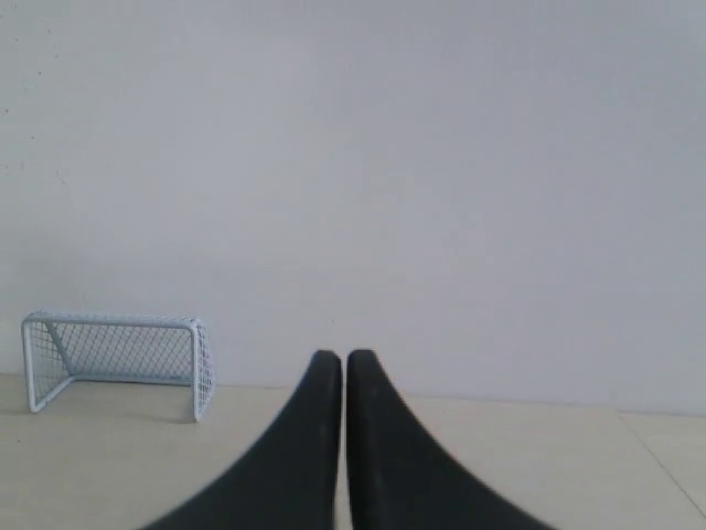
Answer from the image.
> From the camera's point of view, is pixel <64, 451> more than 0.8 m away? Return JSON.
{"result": false}
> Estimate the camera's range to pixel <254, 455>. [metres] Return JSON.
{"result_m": 0.075}
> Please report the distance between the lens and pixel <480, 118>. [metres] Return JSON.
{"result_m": 0.623}
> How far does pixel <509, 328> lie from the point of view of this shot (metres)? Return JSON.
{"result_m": 0.694}
